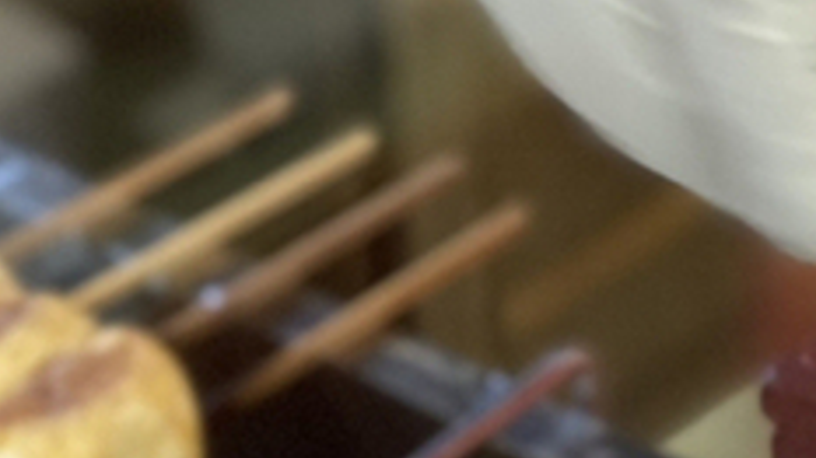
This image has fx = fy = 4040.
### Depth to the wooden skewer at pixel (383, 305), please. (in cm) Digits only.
73.3

